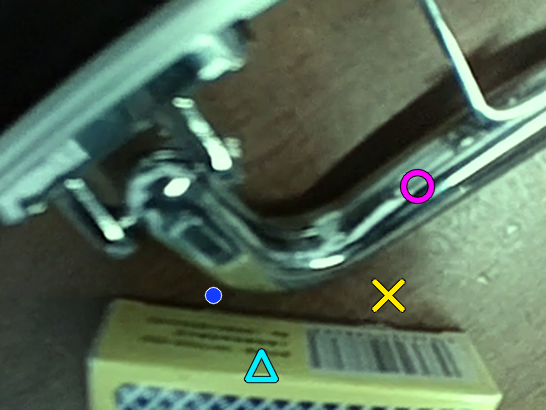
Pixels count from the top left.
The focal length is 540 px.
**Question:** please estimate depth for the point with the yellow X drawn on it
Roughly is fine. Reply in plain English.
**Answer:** I'd estimate 9 cm.

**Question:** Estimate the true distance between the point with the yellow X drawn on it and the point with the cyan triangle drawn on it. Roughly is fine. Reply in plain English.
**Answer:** Best guess: 3 cm.

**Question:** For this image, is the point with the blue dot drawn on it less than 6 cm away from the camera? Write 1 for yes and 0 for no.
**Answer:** 0

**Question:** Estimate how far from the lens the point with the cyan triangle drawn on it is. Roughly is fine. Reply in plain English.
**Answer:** 8 cm from the camera.

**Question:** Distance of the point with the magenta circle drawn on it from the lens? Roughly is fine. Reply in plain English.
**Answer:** Around 8 cm.

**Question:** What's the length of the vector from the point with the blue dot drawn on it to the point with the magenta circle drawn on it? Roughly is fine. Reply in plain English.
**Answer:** Somewhere around 4 cm.

